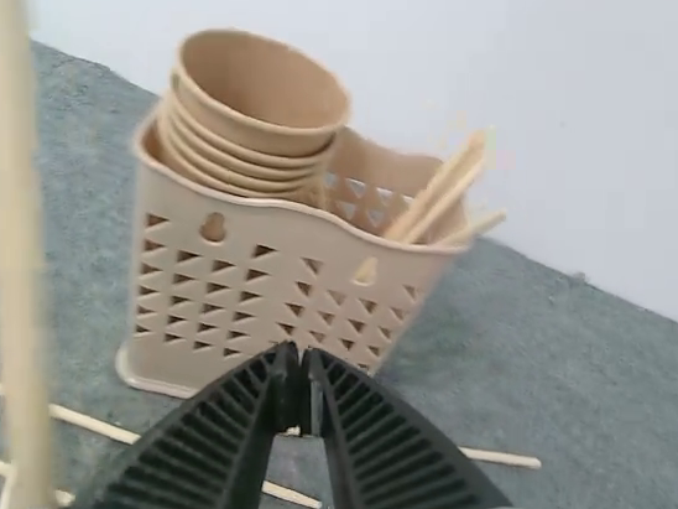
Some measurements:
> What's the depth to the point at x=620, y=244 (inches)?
20.7 in.
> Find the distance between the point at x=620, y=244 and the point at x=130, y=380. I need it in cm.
43.7 cm.
